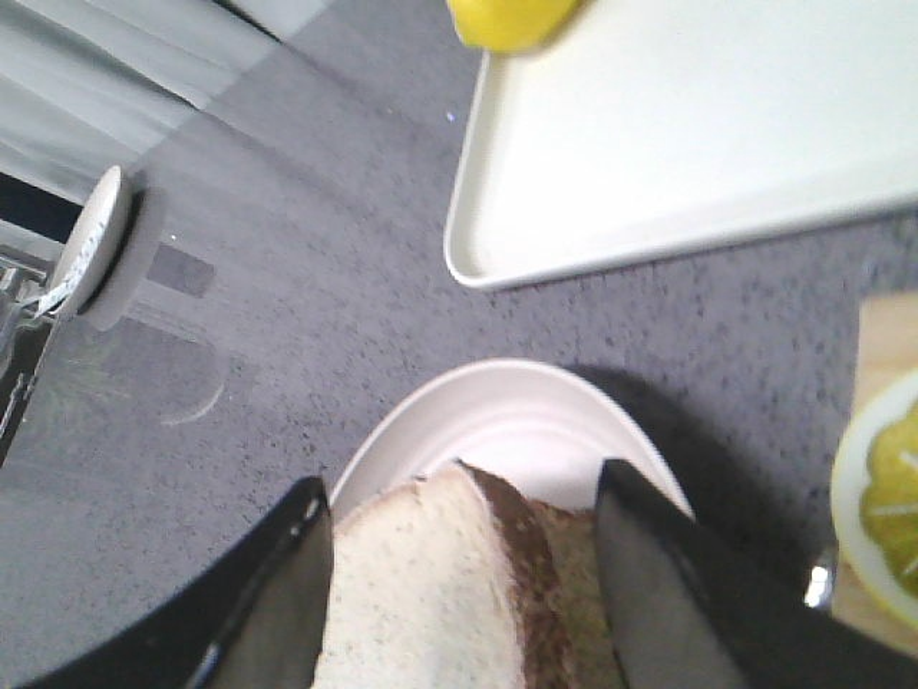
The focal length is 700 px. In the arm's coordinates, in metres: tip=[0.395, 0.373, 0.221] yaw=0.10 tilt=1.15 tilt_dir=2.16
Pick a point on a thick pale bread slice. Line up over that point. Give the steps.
Thick pale bread slice: pixel (445, 596)
Where the gripper would land: (789, 614)
Error right in the picture ≈ -0.052 m
Error up in the picture ≈ 0.003 m
Picture right, in the arm's axes = (cos(yaw), sin(yaw)) = (cos(0.10), sin(0.10)) = (0.995, 0.100)
Picture up, in the arm's axes = (-sin(yaw), cos(yaw)) = (-0.100, 0.995)
Move = error right · picture right + error up · picture up = -0.052 · (0.995, 0.100) + 0.003 · (-0.100, 0.995) = (-0.052, -0.002) m
Goal = tip + move = (0.395, 0.373) + (-0.052, -0.002) = (0.343, 0.371) m
Distance to move = √((-0.052)² + (-0.002)²) = 0.052 m
Lined up already (within 0.02 m)? 0.052 ≥ 0.02, so no
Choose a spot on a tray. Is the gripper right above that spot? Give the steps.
Tray: pixel (670, 128)
Where the gripper would land: (789, 614)
Error right in the picture ≈ 0.004 m
Error up in the picture ≈ 0.169 m
Picture right, in the arm's axes = (cos(yaw), sin(yaw)) = (cos(0.10), sin(0.10)) = (0.995, 0.100)
Picture up, in the arm's axes = (-sin(yaw), cos(yaw)) = (-0.100, 0.995)
Move = error right · picture right + error up · picture up = 0.004 · (0.995, 0.100) + 0.169 · (-0.100, 0.995) = (-0.013, 0.169) m
Goal = tip + move = (0.395, 0.373) + (-0.013, 0.169) = (0.382, 0.542) m
Distance to move = √((-0.013)² + 0.169²) = 0.169 m
Lined up (within 0.02 m)? 0.169 ≥ 0.02, so no
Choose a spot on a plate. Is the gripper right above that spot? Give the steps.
Plate: pixel (524, 419)
Where the gripper would land: (789, 614)
Error right in the picture ≈ -0.069 m
Error up in the picture ≈ 0.073 m
Picture right, in the arm's axes = (cos(yaw), sin(yaw)) = (cos(0.10), sin(0.10)) = (0.995, 0.100)
Picture up, in the arm's axes = (-sin(yaw), cos(yaw)) = (-0.100, 0.995)
Move = error right · picture right + error up · picture up = -0.069 · (0.995, 0.100) + 0.073 · (-0.100, 0.995) = (-0.076, 0.066) m
Goal = tip + move = (0.395, 0.373) + (-0.076, 0.066) = (0.319, 0.439) m
Distance to move = √((-0.076)² + 0.066²) = 0.101 m
Lined up (within 0.02 m)? 0.101 ≥ 0.02, so no
